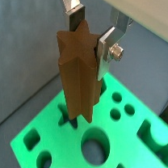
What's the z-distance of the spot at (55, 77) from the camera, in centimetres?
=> About 36.4 centimetres.
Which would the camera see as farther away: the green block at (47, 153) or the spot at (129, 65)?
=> The spot at (129, 65) lies farther out.
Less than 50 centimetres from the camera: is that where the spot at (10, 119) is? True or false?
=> True.
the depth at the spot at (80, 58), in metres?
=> Maybe 0.117 metres.
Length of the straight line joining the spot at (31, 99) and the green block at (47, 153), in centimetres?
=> Approximately 13.4 centimetres.
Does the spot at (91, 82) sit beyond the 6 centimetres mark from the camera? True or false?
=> True.
